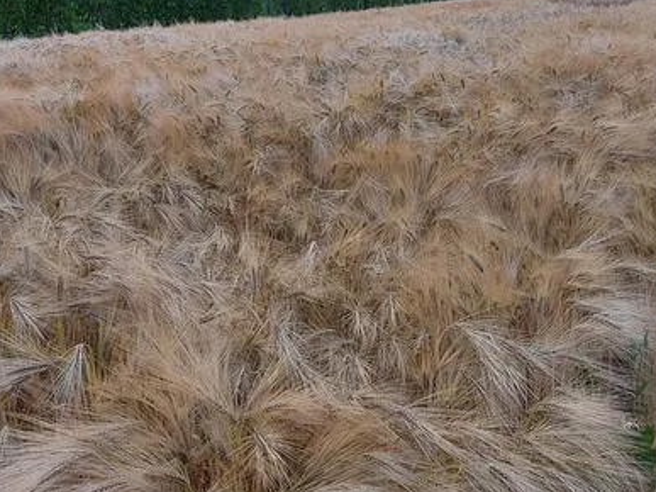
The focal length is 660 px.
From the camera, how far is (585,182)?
9.33 feet

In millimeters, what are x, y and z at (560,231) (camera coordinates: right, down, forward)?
(860, -53, 2424)

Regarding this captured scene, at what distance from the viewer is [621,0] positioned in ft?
84.8

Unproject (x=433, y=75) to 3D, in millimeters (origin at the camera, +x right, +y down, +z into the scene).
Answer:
(926, -1496, 5813)

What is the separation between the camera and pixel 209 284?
1989 mm

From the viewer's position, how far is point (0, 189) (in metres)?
3.02

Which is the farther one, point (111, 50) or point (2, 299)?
point (111, 50)

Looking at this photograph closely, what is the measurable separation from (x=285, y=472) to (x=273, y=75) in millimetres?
5105

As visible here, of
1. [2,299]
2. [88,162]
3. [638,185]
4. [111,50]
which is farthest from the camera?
[111,50]

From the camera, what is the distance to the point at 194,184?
3063 mm

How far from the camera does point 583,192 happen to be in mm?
2753

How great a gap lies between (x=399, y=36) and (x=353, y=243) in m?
8.79

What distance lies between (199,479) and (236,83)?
15.1ft

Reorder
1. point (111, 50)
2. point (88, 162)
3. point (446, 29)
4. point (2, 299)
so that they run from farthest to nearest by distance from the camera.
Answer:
point (446, 29) > point (111, 50) > point (88, 162) > point (2, 299)

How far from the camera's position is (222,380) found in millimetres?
1433

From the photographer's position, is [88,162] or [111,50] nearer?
[88,162]

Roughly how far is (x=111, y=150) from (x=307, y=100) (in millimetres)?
1642

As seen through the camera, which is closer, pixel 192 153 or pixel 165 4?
pixel 192 153

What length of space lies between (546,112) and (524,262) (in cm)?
246

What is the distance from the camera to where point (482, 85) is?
5.26 meters

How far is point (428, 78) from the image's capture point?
563cm

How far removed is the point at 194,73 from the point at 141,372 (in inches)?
203

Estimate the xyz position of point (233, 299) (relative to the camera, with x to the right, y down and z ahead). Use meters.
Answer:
(-0.27, 0.16, 1.93)
